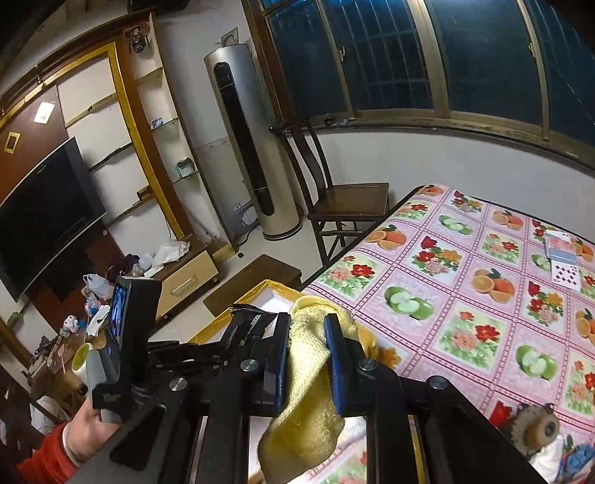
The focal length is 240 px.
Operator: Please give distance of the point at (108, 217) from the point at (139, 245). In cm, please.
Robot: About 36.9 centimeters, straight-line.
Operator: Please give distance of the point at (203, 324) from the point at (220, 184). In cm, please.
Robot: About 121.1 centimeters, straight-line.
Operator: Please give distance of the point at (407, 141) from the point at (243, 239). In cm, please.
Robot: About 169.7 centimeters, straight-line.
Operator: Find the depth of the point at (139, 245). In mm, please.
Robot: 1670 millimeters, roughly.
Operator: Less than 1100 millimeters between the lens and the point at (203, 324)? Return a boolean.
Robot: false
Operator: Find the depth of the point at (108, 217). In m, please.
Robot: I'd say 1.440 meters.
